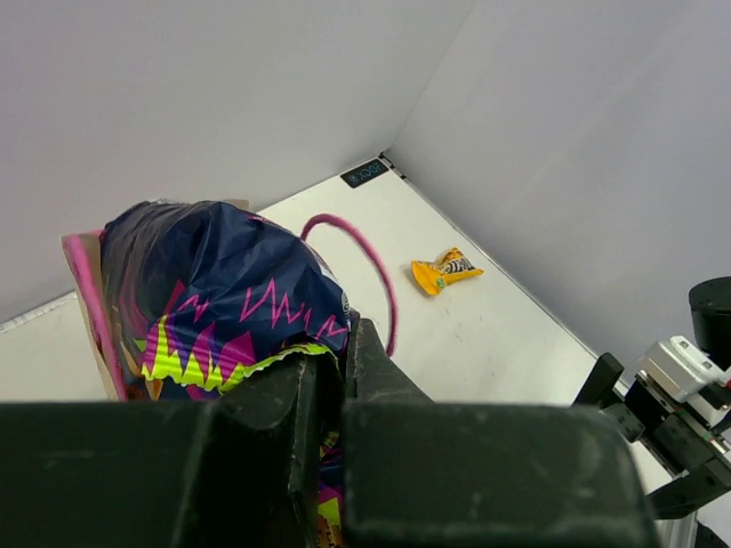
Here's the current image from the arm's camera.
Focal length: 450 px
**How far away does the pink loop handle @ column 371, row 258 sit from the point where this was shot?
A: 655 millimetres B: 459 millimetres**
A

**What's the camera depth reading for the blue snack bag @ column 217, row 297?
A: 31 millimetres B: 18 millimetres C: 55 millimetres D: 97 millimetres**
D

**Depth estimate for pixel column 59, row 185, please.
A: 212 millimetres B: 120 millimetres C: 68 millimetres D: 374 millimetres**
D

